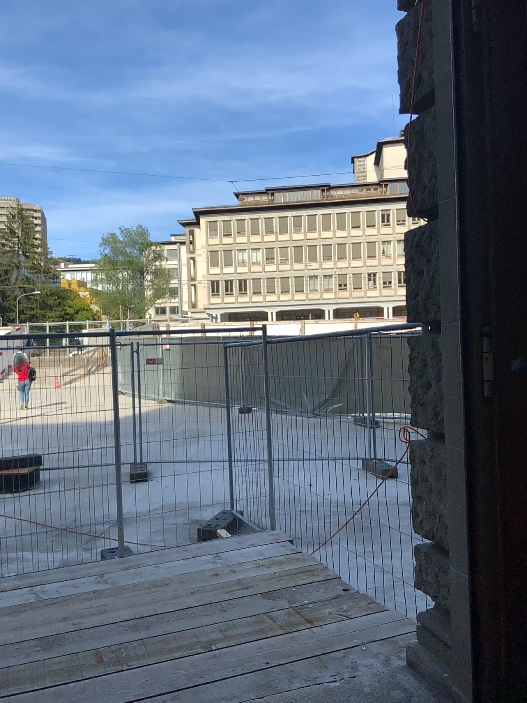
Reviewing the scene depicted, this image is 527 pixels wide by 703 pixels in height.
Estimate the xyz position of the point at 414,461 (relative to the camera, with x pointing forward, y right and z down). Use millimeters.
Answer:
(2861, 742, 573)

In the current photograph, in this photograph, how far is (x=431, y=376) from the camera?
269 cm

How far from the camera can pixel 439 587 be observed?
8.54 ft

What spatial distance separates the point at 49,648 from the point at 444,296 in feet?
8.90

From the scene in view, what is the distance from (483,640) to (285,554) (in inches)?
101

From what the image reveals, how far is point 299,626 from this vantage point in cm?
326

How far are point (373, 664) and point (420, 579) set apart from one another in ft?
1.54

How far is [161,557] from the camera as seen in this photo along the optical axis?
4.54 metres

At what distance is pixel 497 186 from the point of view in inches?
74.7

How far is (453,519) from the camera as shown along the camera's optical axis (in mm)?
2463

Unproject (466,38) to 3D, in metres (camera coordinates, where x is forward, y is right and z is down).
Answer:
(1.96, 0.68, -1.02)

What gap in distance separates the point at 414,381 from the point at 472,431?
0.86 m

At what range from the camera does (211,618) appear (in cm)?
339

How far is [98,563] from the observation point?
4.44 metres

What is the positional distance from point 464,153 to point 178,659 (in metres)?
2.68

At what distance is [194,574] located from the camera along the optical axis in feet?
13.4

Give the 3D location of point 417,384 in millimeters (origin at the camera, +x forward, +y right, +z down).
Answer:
(2824, 746, 196)
